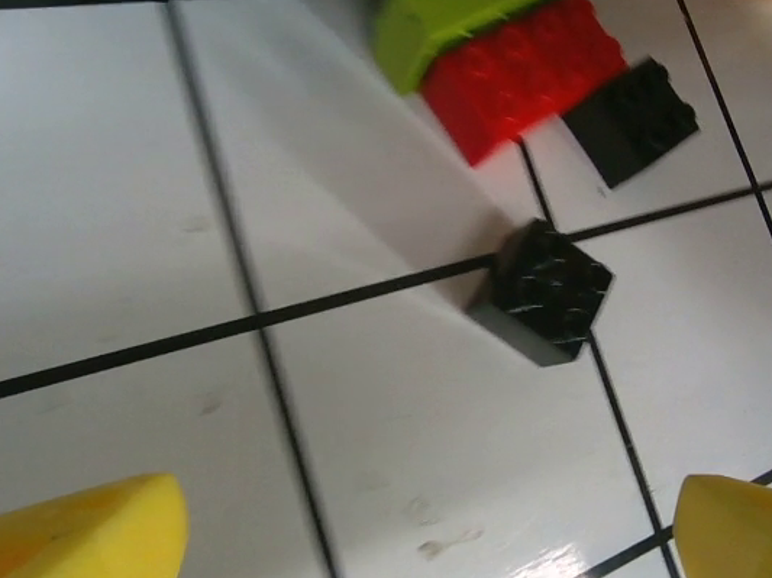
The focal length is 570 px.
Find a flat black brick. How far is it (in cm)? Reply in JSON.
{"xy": [630, 120], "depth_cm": 18.7}
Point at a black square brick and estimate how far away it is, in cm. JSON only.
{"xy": [543, 291], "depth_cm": 16.2}
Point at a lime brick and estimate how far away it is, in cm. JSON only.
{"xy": [474, 9], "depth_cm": 16.2}
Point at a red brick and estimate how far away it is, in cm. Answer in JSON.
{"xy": [525, 76], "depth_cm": 17.6}
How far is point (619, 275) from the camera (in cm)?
19.7
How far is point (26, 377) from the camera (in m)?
0.14
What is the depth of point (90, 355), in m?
0.14
